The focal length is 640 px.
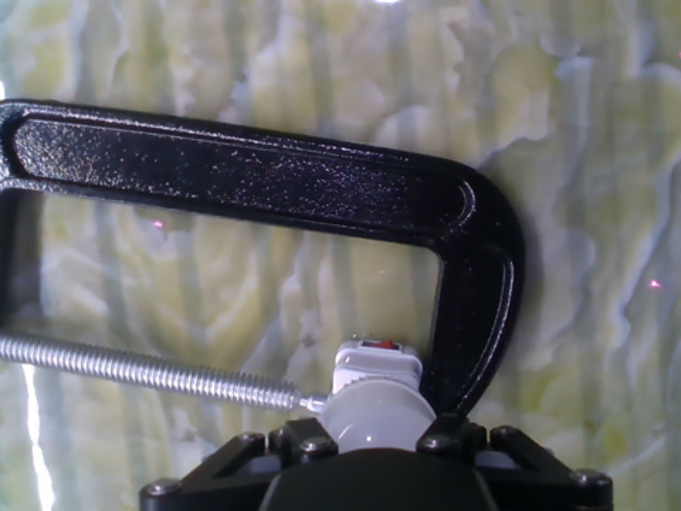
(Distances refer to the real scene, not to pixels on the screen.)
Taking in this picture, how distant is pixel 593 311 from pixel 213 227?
0.198 meters

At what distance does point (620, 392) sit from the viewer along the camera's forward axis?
318 millimetres

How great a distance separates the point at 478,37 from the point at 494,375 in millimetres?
166

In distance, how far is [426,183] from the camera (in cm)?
30.6

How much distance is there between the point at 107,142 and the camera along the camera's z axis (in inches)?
12.64

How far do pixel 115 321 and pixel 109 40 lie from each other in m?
0.142

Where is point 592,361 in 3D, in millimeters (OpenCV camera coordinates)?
(128, 54, 318)

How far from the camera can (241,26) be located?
32.1cm

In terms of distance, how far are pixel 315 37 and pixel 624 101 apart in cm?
15.5

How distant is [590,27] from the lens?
302 millimetres

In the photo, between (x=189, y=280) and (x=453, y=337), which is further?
(x=189, y=280)

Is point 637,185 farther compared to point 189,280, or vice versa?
point 189,280

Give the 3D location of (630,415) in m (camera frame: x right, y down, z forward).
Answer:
(0.148, 0.081, 0.319)

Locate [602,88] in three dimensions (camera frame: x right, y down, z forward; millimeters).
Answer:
(127, -81, 304)

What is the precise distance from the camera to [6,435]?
1.172ft

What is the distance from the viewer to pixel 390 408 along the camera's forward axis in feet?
0.679

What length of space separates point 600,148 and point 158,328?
0.242 meters

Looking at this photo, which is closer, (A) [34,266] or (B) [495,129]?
(B) [495,129]

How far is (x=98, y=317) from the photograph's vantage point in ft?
1.130

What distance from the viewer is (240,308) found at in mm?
336

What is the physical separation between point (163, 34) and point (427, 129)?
0.456 feet
